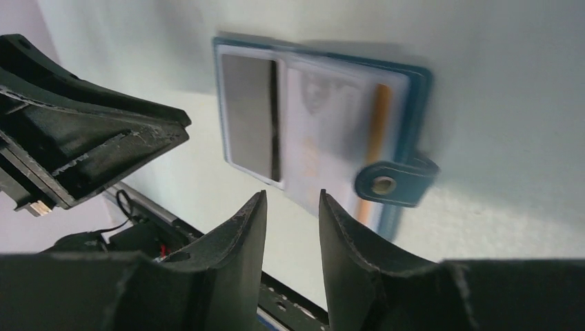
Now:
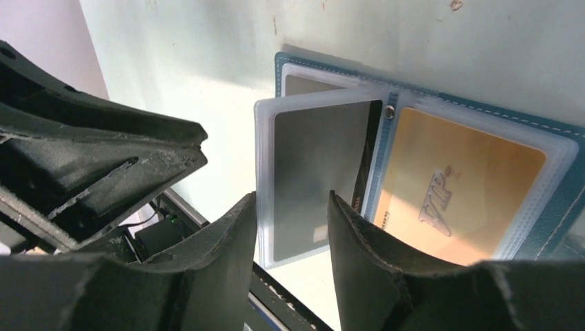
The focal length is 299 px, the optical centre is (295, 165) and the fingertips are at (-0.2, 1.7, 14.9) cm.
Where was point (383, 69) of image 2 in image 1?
[288, 40]
